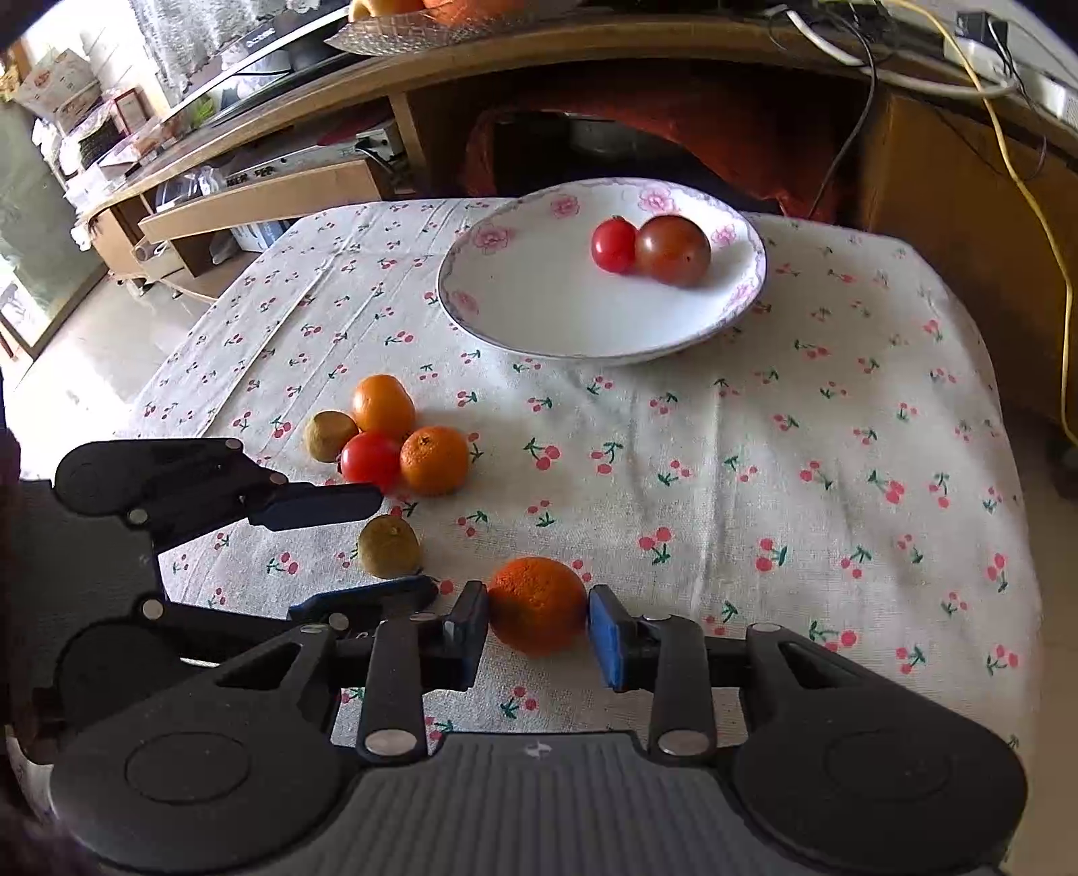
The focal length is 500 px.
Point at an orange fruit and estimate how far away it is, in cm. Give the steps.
Pixel: (537, 597)
Edges: (537, 557), (537, 655)
Size in the image = 655 - 557 = 98 px
Actual size ≈ 2.8 cm
Distance from the camera = focal length · actual size / size in the image = 500 · 2.8 / 98 = 14.3 cm
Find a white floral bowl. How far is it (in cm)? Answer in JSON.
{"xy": [522, 284], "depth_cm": 29.1}
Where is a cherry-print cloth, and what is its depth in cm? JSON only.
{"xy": [814, 470], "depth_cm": 19.5}
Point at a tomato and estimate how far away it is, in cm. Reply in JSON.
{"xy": [615, 235], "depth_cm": 26.8}
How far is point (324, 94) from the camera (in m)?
0.320
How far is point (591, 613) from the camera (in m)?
0.128
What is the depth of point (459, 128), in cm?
41.1
